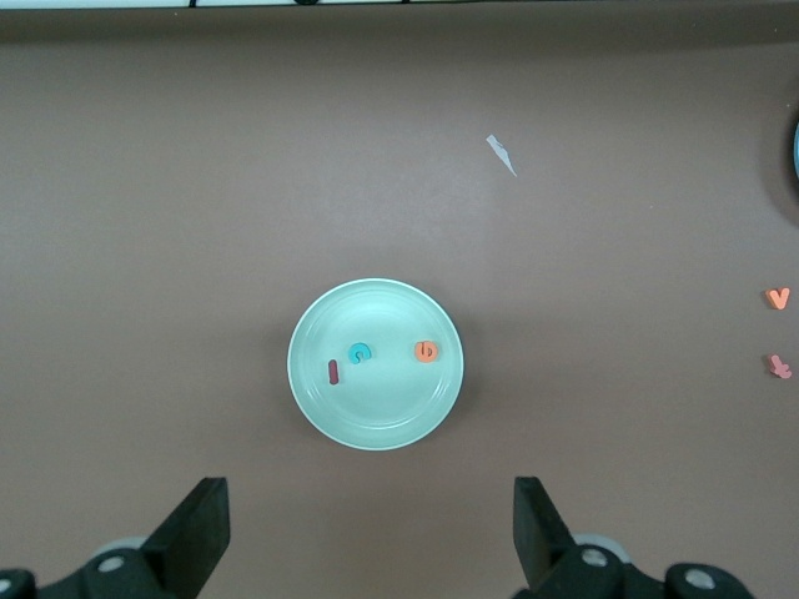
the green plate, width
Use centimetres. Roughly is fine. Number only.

20

